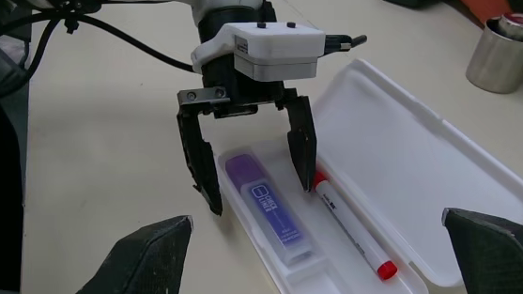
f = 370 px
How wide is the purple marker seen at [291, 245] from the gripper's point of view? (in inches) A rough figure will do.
Approx. 1 in.
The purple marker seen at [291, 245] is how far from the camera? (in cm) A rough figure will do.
Approx. 27 cm.
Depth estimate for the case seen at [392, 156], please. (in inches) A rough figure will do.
Approx. 12 in.
